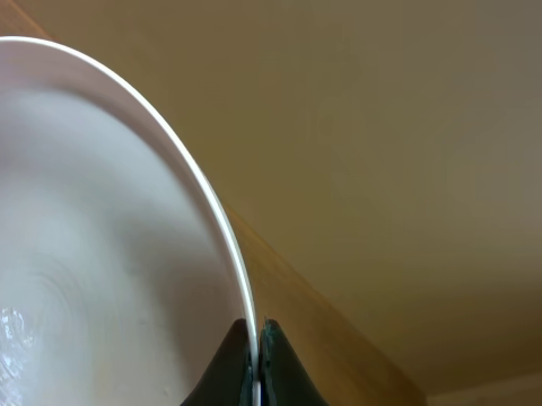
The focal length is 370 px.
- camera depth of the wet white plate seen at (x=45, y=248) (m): 0.12
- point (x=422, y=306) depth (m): 0.73
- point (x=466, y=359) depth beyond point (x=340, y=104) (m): 0.29
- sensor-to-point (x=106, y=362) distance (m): 0.12
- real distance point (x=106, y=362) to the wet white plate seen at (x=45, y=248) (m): 0.04
